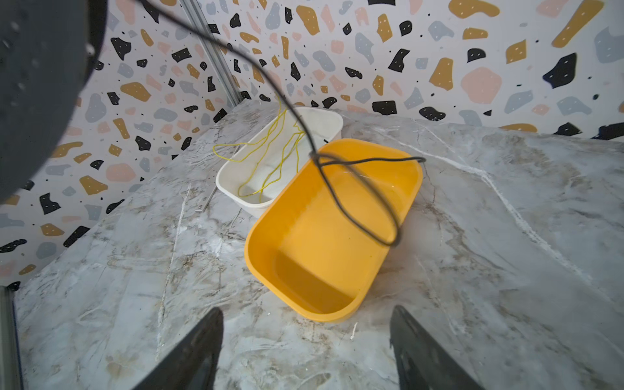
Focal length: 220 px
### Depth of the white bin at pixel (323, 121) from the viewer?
~17.9 in

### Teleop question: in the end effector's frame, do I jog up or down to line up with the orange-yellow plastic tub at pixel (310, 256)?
Down

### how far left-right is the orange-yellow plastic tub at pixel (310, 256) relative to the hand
Right: 0.3 in

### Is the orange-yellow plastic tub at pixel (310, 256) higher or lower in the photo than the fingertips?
Higher

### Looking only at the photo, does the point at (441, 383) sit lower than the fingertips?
Yes

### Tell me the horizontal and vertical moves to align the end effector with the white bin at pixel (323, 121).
Right: 1.6 in / up: 0.3 in

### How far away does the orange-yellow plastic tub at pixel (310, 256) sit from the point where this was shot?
~12.5 in

